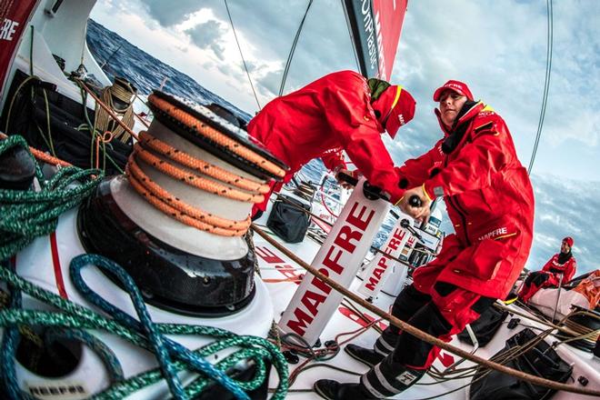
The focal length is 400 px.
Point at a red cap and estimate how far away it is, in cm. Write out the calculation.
Position in the image: (395, 108)
Edge pixels: (390, 135), (398, 85)
Apparent size = sqrt((398 - 390)^2 + (135 - 85)^2) = 51 px
Physical size: about 22.6 cm
Distance = focal length * physical size / apparent size = 400 * 22.6 / 51 = 177.3 cm
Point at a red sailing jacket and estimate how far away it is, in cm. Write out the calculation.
Position in the image: (478, 202)
Edge pixels: (465, 104), (495, 296)
Apparent size = sqrt((495 - 465)^2 + (296 - 104)^2) = 194 px
Physical size: about 78.1 cm
Distance = focal length * physical size / apparent size = 400 * 78.1 / 194 = 161.0 cm
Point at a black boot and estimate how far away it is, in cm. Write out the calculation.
Position in the image: (364, 355)
Edge pixels: (344, 347), (381, 361)
Apparent size = sqrt((381 - 344)^2 + (361 - 347)^2) = 40 px
Physical size: about 20.1 cm
Distance = focal length * physical size / apparent size = 400 * 20.1 / 40 = 201.0 cm
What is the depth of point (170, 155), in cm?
75.4
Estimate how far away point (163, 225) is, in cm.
76.1
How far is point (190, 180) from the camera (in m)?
0.752
